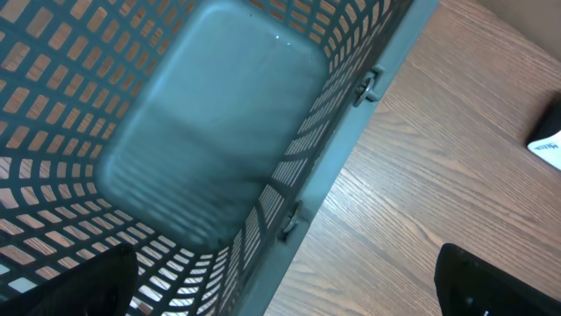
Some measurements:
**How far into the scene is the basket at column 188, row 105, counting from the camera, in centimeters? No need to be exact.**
44 centimeters

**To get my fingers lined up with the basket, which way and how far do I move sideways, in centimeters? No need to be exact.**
left 15 centimeters

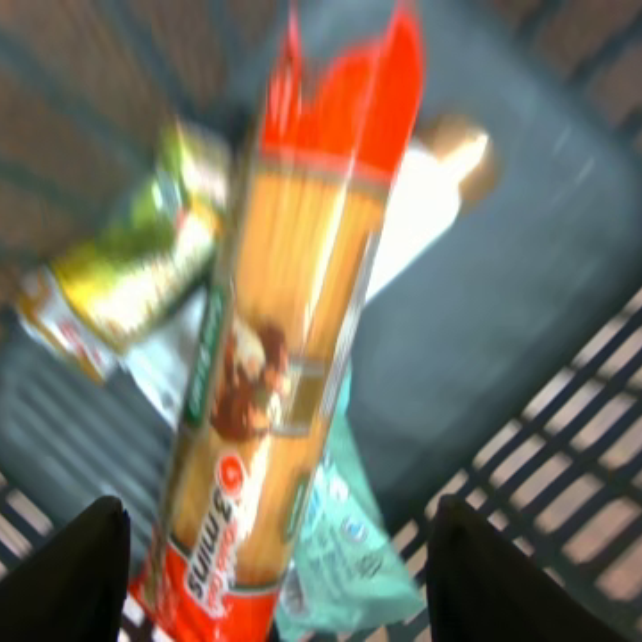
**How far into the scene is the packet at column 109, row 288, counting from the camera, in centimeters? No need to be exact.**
27 centimeters

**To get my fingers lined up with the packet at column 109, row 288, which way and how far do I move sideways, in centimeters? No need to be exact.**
left 7 centimeters

